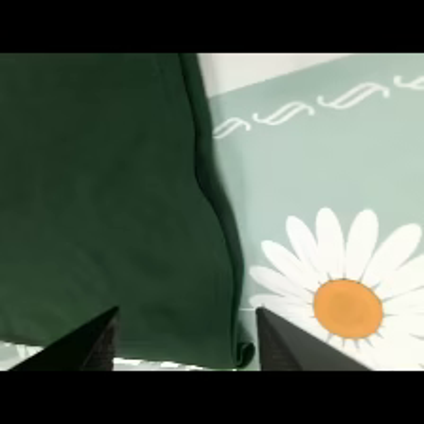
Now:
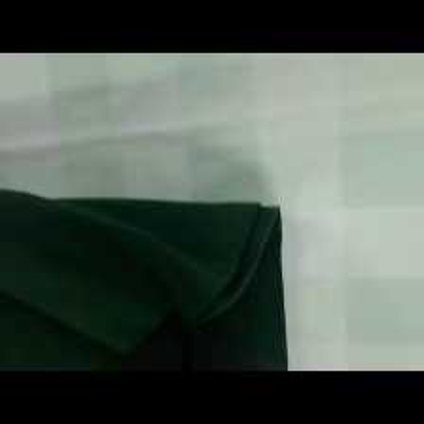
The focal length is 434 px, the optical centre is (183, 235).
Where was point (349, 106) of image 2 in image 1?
out of view
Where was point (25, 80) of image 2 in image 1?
out of view
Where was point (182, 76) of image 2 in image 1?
out of view
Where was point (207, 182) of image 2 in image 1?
out of view
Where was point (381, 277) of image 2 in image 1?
out of view
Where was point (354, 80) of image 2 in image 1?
out of view
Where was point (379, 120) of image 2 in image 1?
out of view
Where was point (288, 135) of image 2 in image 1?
out of view
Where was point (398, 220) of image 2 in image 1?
out of view
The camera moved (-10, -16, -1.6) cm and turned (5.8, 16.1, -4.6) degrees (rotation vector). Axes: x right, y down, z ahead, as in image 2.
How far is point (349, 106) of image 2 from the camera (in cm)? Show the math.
In image 1: out of view, so can't triangulate
Estimated depth ≈ 21.6 cm
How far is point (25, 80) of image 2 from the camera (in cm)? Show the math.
In image 1: out of view, so can't triangulate
Estimated depth ≈ 26.0 cm
